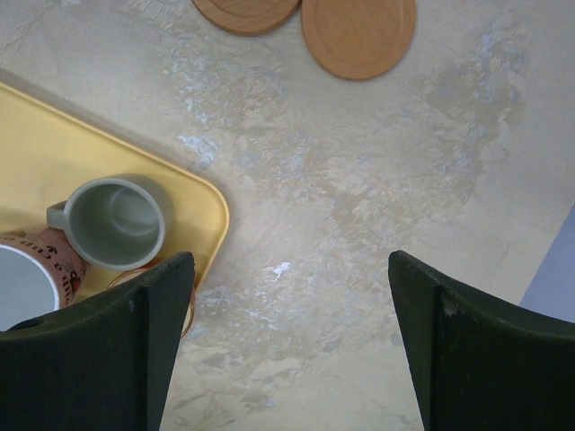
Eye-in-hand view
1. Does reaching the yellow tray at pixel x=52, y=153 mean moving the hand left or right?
Left
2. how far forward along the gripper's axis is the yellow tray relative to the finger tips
12.9cm
